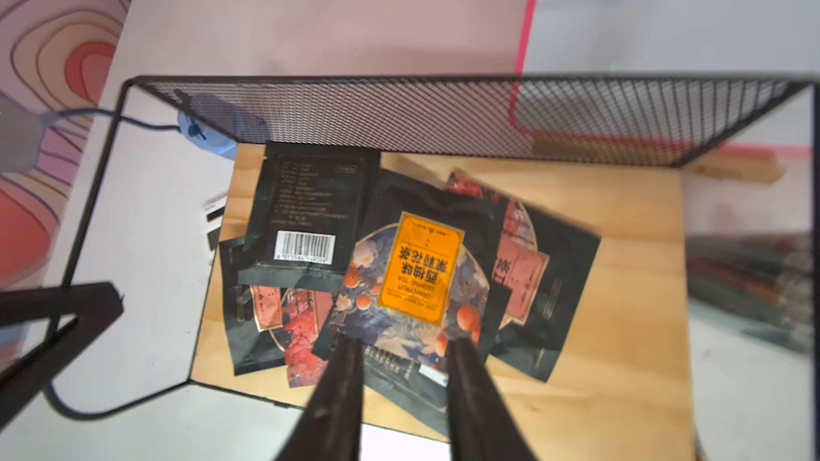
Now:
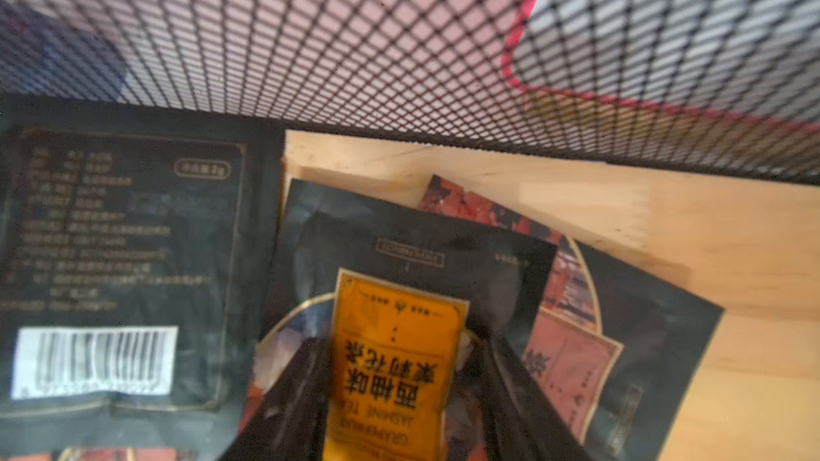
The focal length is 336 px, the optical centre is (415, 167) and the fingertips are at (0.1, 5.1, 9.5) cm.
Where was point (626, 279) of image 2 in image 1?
[550, 223]
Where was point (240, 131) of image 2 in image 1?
[362, 153]
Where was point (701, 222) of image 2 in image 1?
[594, 191]
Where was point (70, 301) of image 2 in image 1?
[295, 221]
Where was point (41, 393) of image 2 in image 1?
[283, 258]
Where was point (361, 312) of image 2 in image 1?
[412, 232]
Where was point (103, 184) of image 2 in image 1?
[307, 175]
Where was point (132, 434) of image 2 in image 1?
[314, 281]
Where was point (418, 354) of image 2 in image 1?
[439, 255]
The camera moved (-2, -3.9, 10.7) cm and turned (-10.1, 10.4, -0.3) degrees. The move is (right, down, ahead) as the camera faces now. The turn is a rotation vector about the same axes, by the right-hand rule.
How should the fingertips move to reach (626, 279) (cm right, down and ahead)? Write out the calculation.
Same point in image 1: (550, 223)
Lens distortion: small
Without the rotation = (550, 223) rotated by (10.1, -10.4, 0.3) degrees = (482, 162)
Disparity in x = 482 - 626 = -144 px
Pixels from centre = 482 - 415 = 67 px
Depth = (focal length * move right - pixels from centre * move ahead) / disparity = (336 * (-2) - 67 * 10.7) / (-144) = (-672 - 716.9) / (-144) = -1388.9 / (-144) = 9.6 cm
Right of the camera ~ 6.1 cm
Down from the camera ~ 3.0 cm
From the fingertips = (right, down, depth) - fingertips = (6.1, 3.0, 9.6) - (0.1, 5.1, 9.5) = (6.0, -2.1, 0.1) cm
If I closed now, would that point be between the fingertips? no
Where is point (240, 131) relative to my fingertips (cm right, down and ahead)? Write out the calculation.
Same point in image 1: (362, 153)
Lens distortion: small
Without the rotation = (362, 153) rotated by (10.1, -10.4, 0.3) degrees = (295, 90)
Disparity in x = 295 - 240 = 55 px
Pixels from centre = 295 - 415 = -120 px
Depth = (focal length * move right - pixels from centre * move ahead) / disparity = (336 * (-2) - (-120) * 10.7) / 55 = (-672 - (-1284)) / 55 = 612 / 55 = 11.1 cm
Right of the camera = (x - centre x) * depth / focal length = (240 - 415) * 11.1 / 336 = -5.8 cm
Down from the camera = (y - centre y) * depth / focal length = (131 - 167) * 11.1 / 336 = -1.2 cm
From the fingertips = (right, down, depth) - fingertips = (-5.8, -1.2, 11.1) - (0.1, 5.1, 9.5) = (-5.9, -6.3, 1.6) cm
If I closed now, would that point be between the fingertips? no
